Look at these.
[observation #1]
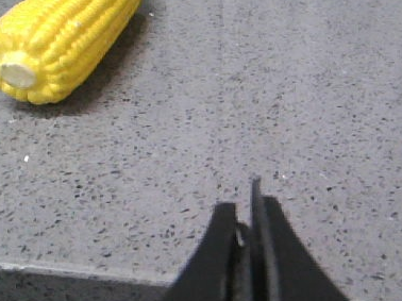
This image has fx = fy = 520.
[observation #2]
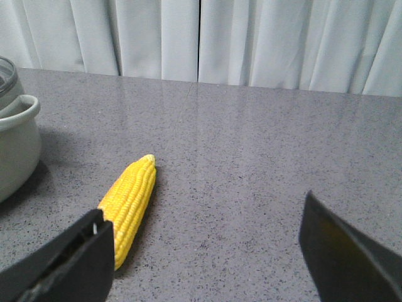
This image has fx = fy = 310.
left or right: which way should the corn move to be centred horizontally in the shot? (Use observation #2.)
Right.
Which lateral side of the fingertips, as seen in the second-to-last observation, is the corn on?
Left.
